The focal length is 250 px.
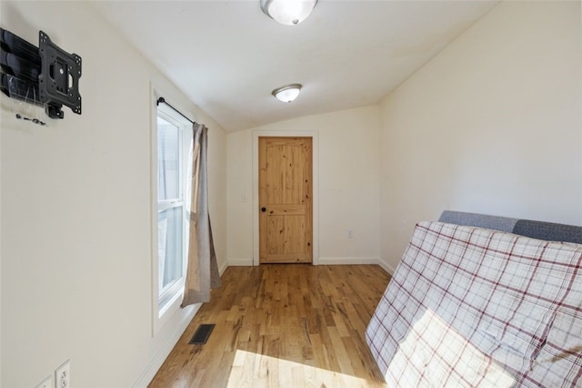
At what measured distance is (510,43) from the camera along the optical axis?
1.58 m

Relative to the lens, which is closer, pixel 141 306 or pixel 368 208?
pixel 141 306

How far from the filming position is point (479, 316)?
3.98 ft

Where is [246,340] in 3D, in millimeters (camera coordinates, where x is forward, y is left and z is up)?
(2014, 360, -1191)

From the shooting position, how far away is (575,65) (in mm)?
1234

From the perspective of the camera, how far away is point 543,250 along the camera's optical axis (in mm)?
1085

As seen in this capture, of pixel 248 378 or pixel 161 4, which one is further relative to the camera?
pixel 248 378

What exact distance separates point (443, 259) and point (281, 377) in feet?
4.29

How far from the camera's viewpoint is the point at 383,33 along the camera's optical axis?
1.77 m

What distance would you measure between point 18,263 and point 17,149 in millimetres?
363

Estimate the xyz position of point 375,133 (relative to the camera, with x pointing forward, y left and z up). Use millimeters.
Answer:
(3938, -1342, 965)

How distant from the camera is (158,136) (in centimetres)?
201

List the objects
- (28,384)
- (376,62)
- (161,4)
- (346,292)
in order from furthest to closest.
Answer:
1. (346,292)
2. (376,62)
3. (161,4)
4. (28,384)

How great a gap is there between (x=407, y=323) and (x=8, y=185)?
2020mm

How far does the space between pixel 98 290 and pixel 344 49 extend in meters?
2.18

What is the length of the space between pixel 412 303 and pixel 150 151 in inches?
79.2

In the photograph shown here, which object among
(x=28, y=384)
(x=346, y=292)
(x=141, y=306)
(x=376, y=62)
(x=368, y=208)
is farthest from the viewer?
(x=368, y=208)

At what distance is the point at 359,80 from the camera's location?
8.91 ft

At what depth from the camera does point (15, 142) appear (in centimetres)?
78

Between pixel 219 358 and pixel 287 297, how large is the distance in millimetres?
1129

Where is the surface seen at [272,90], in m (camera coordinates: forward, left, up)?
(2.47, 0.19, 1.03)

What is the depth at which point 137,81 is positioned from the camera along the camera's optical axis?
1.48 meters

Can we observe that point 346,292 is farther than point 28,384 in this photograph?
Yes
